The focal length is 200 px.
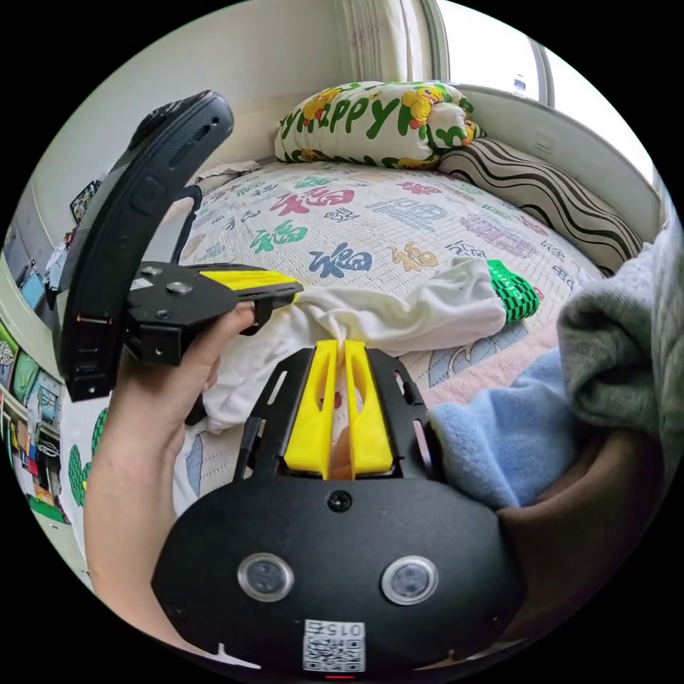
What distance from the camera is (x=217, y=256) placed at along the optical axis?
358mm

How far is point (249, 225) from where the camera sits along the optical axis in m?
0.415

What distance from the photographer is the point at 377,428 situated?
0.069m

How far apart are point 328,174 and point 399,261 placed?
702mm

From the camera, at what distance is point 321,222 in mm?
367

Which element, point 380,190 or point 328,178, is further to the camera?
point 328,178

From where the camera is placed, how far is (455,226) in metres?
0.342

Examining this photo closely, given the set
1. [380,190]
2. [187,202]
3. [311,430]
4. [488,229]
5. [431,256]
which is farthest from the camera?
[187,202]

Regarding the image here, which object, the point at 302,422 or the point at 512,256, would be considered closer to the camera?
the point at 302,422

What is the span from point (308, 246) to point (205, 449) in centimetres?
32.9

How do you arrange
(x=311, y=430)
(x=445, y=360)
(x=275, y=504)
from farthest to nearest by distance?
(x=445, y=360), (x=311, y=430), (x=275, y=504)

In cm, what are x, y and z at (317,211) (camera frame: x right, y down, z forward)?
(-5.9, -31.5, 40.7)

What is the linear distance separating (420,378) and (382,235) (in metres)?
0.267

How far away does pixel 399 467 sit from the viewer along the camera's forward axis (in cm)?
5.6

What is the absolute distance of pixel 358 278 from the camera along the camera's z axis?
0.864 feet

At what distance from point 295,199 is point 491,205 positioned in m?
0.624

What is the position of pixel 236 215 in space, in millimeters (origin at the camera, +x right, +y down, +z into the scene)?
(-336, -410, 502)

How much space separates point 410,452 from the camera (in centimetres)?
6.0

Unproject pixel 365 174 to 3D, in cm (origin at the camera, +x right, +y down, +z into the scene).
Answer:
(9.0, -68.6, 62.6)

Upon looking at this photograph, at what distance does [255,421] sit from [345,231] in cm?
36.3

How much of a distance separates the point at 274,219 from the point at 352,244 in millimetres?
242

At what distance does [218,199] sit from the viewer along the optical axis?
2.428 feet
